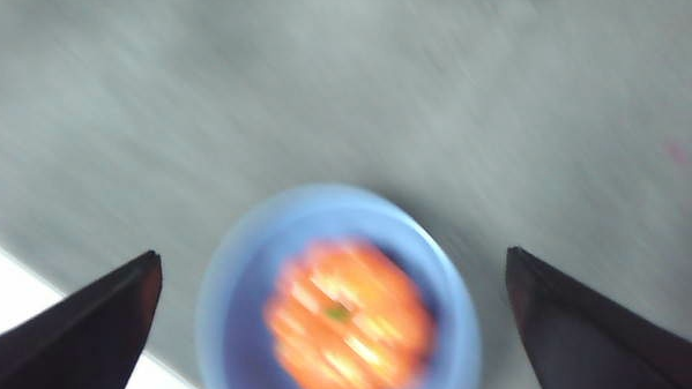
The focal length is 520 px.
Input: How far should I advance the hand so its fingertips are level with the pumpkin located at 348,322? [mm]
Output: 112 mm in the pointing direction.
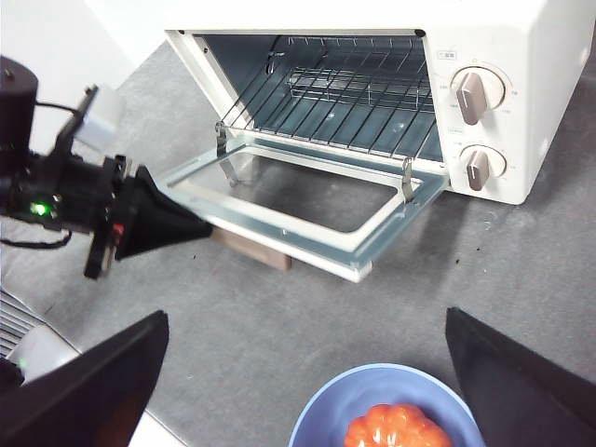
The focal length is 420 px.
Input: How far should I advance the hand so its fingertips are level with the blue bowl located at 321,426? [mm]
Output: 131 mm in the pointing direction.
